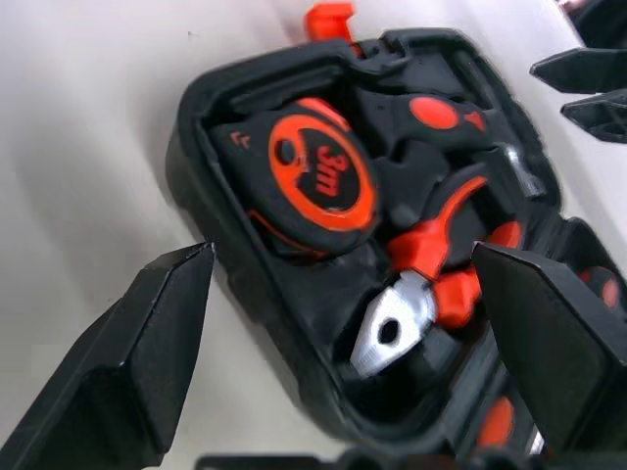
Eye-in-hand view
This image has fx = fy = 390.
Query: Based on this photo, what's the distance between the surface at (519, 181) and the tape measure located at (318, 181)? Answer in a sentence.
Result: I'd say 14.1 cm.
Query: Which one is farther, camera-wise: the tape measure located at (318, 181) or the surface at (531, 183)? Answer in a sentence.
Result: The surface at (531, 183) is the more distant one.
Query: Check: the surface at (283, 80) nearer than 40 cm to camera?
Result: Yes.
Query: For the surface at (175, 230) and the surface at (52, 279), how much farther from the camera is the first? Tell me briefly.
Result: About 2.5 cm further away.
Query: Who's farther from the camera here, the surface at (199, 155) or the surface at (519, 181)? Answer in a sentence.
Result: I think the surface at (519, 181).
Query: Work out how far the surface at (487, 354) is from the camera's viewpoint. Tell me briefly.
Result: 16.0 cm from the camera.
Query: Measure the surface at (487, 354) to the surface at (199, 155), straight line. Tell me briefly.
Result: Looks like 13.7 cm.
